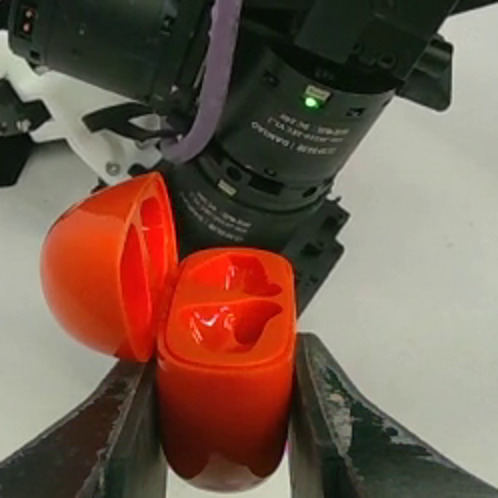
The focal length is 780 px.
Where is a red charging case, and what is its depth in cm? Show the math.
Pixel: (217, 315)
Edges: (96, 192), (285, 437)
Apparent size = sqrt((285 - 96)**2 + (437 - 192)**2) = 309 px
Physical size ~ 4.7 cm
Distance = focal length * physical size / apparent size = 780 * 4.7 / 309 = 11.9 cm
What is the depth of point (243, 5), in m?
0.22
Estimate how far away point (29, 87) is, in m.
0.32
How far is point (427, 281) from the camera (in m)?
0.46
